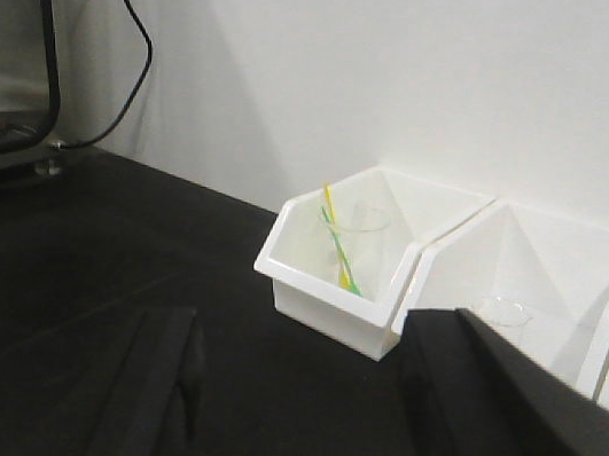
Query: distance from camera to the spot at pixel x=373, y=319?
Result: 52.4 cm
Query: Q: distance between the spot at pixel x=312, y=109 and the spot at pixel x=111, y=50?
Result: 45.4 cm
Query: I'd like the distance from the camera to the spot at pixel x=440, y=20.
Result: 64.8 cm
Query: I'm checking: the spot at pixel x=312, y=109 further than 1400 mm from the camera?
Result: nope
